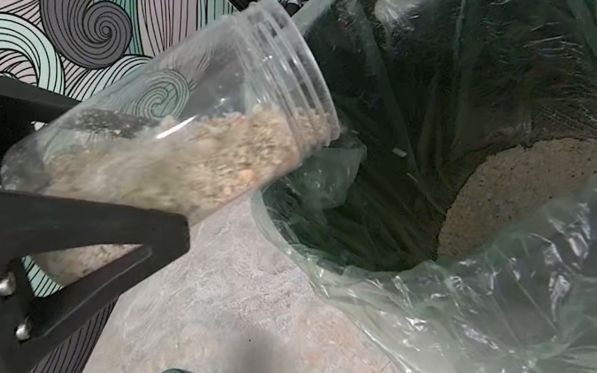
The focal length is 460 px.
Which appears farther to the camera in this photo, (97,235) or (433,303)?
(433,303)

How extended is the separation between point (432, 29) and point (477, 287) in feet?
0.632

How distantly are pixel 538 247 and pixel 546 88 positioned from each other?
220 mm

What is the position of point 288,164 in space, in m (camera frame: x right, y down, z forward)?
(-0.005, -0.009, 0.183)

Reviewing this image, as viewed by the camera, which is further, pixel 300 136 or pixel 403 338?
pixel 403 338

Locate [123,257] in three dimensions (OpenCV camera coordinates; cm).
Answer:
(-6.6, 2.5, 16.7)

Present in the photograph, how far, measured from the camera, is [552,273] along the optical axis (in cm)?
18.0

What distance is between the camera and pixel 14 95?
182 millimetres

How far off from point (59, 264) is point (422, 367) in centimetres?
16.3

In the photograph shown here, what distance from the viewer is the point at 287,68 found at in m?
0.167

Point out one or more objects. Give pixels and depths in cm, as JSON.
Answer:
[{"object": "open jar", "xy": [190, 107], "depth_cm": 16.5}]

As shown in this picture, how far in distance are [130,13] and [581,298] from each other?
0.760 metres

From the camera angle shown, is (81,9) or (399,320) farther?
(81,9)

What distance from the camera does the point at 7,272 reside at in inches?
5.39

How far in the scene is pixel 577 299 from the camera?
187 millimetres

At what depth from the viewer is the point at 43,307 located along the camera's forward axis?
0.157 meters

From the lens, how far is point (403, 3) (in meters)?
0.309

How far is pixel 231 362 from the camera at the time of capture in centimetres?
55.0
